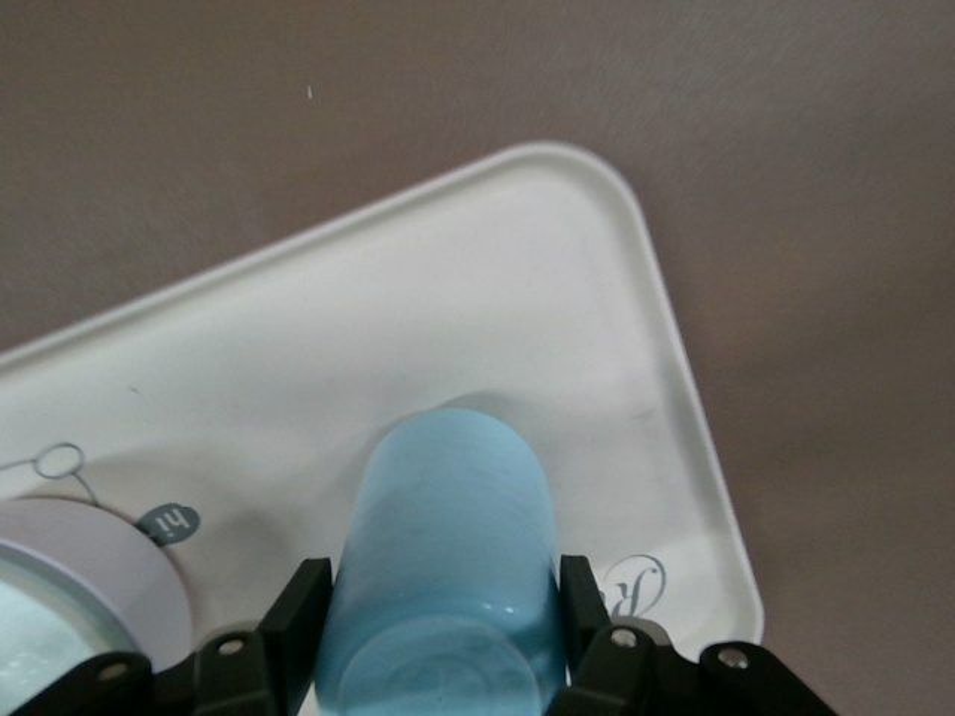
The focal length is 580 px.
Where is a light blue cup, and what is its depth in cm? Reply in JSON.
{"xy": [442, 625], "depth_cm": 11.6}
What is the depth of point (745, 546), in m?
0.225
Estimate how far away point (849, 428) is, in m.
0.216
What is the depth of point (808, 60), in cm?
18.7
